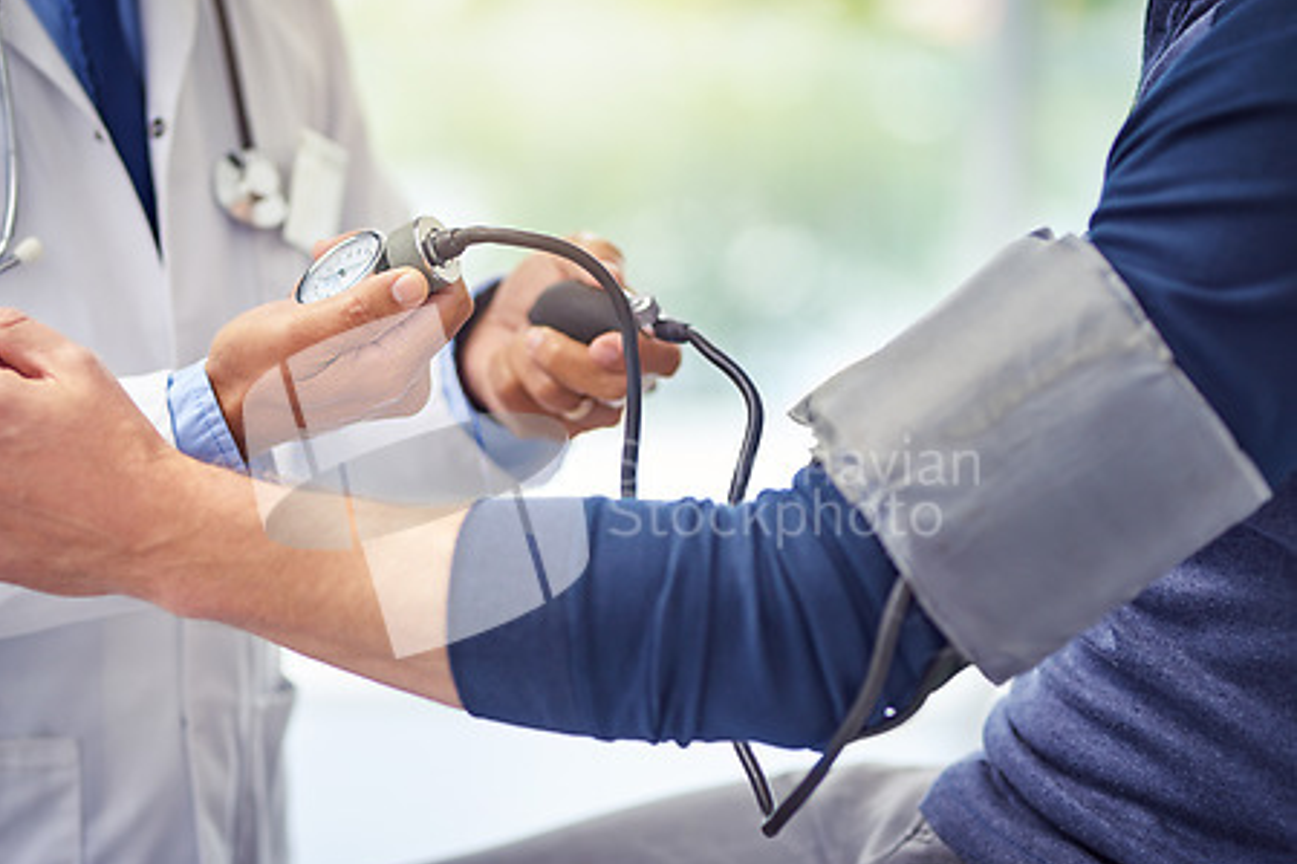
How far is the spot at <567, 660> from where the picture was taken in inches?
Close to 31.2 inches.
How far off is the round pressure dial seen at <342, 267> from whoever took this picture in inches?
I'd estimate 35.6 inches.
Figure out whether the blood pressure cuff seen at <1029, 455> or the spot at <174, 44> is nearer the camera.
Should be the blood pressure cuff seen at <1029, 455>.
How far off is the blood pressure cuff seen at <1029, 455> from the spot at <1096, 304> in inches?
The distance is about 2.5 inches.
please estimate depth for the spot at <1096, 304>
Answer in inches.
Depth: 29.1 inches.
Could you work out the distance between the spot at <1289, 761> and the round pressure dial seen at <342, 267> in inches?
Roughly 19.1 inches.
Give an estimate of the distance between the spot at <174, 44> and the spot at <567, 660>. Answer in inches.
It comes to 19.3 inches.
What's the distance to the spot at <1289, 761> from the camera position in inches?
About 33.5 inches from the camera.
